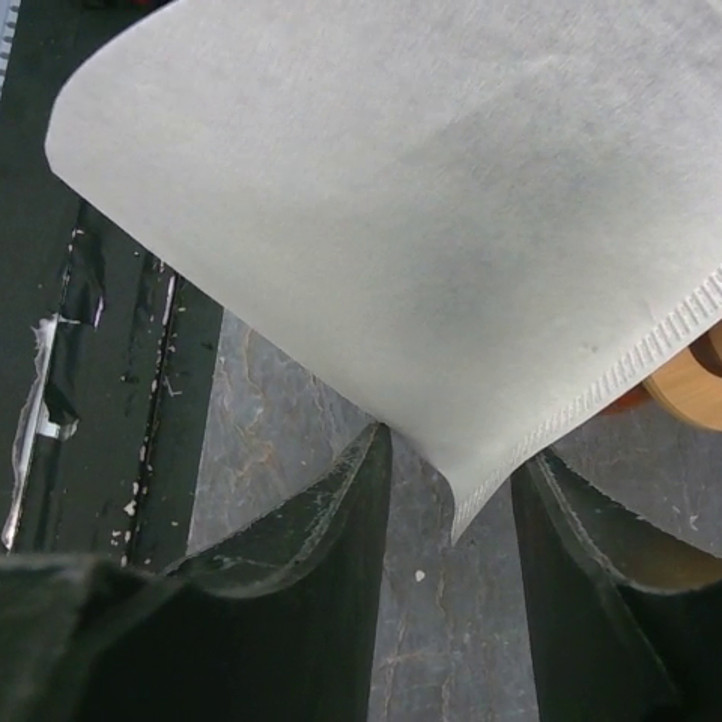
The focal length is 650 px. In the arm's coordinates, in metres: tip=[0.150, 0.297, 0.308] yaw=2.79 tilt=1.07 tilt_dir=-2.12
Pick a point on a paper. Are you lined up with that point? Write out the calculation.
Paper: at (482, 188)
Going straight down, the gripper lands at: (450, 438)
Offset right in the image ≈ -0.010 m (measured in the arm's xy plane; from this camera angle, the point appears right of the landing spot)
Offset up in the image ≈ 0.040 m
Image right, in the arm's axes = (cos(yaw), sin(yaw)) = (cos(2.79), sin(2.79)) = (-0.939, 0.344)
Image up, in the arm's axes = (-sin(yaw), cos(yaw)) = (-0.344, -0.939)
Move = offset right * image right + offset up * image up = -0.010 * (-0.939, 0.344) + 0.040 * (-0.344, -0.939) = (-0.004, -0.041) m
New position = tip + move = (0.150, 0.297) + (-0.004, -0.041) = (0.146, 0.256) m
Distance to move = sqrt((-0.004)^2 + (-0.041)^2) = 0.041 m
Lined up (within 0.02 m)? 0.041 >= 0.02, so no
